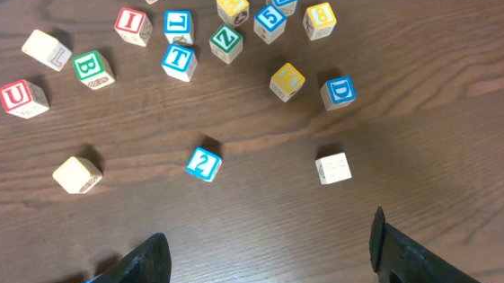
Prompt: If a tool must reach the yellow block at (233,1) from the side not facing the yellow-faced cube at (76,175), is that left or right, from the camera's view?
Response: Right

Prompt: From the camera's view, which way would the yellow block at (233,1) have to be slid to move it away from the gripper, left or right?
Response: Left

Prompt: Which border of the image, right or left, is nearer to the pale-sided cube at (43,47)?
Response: Left

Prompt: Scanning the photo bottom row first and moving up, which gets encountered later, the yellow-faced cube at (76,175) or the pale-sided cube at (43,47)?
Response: The pale-sided cube

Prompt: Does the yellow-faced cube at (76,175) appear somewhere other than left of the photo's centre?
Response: No

